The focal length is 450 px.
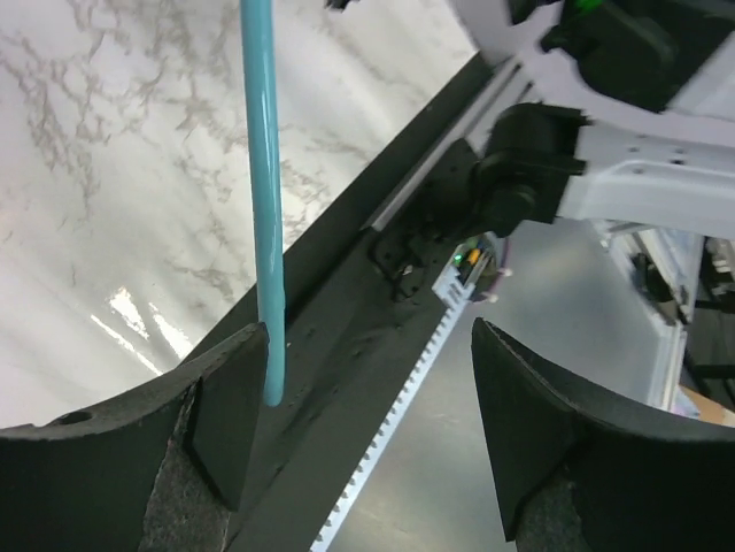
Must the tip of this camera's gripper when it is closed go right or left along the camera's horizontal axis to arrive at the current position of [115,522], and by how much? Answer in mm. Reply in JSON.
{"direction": "left", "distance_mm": 37}

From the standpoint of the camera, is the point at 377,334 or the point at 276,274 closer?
the point at 276,274

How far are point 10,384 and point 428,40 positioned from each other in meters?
0.485

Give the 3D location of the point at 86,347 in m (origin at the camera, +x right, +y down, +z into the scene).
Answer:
(-0.163, 0.040, 0.253)

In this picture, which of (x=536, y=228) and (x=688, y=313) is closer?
(x=536, y=228)

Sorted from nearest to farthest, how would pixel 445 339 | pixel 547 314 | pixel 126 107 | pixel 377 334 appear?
1. pixel 126 107
2. pixel 377 334
3. pixel 445 339
4. pixel 547 314

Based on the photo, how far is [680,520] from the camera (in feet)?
0.178

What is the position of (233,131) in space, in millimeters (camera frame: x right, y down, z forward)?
(-104, -108, 332)

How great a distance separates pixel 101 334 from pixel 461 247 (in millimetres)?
323

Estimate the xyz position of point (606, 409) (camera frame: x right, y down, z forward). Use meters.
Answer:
(0.041, 0.023, 0.078)

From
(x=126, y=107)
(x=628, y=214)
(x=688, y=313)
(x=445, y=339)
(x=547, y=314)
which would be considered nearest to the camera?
(x=126, y=107)

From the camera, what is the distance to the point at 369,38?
17.27 inches

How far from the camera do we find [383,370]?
1.226ft

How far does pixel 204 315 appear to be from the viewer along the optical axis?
29.8cm

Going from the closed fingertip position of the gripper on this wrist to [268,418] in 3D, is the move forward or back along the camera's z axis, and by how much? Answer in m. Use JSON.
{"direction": "forward", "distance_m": 0.160}

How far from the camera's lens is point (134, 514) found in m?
0.069

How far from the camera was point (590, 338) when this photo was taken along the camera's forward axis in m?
0.598

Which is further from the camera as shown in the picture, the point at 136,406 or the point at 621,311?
the point at 621,311

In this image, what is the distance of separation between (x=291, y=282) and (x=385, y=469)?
169 mm

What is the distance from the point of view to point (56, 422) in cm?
7.4

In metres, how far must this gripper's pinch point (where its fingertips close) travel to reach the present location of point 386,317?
0.237

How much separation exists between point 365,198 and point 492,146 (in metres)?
0.119

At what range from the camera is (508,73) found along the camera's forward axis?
0.591 metres

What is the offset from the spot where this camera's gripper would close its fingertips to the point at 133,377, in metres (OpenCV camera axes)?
(-0.141, 0.041, 0.116)

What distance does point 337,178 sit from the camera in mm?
385

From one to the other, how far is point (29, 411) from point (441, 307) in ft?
1.038

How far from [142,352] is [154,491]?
22.3 cm
